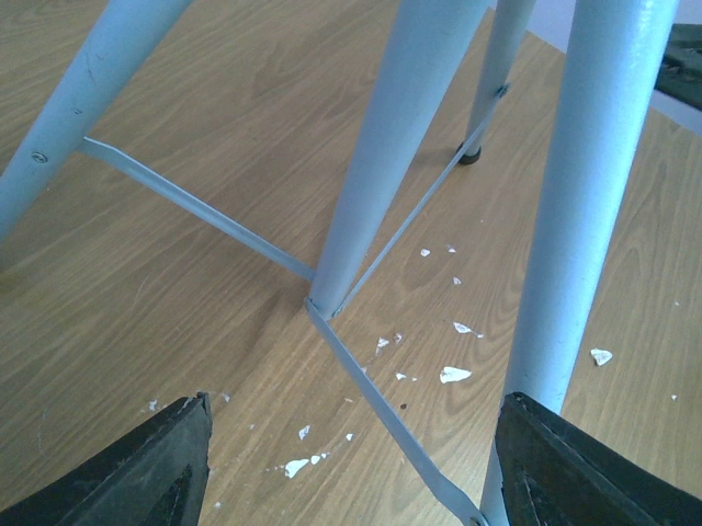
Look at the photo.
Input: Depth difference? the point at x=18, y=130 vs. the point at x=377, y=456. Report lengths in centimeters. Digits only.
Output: 5
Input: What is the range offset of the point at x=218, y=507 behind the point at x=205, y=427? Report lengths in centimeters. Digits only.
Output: 13
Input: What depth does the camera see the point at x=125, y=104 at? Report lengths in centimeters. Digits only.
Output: 33
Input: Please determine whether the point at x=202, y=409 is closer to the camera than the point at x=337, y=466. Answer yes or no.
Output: yes
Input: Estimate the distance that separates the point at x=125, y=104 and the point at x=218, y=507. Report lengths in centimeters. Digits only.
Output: 29
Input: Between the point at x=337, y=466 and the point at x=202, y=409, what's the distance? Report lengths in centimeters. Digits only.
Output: 17
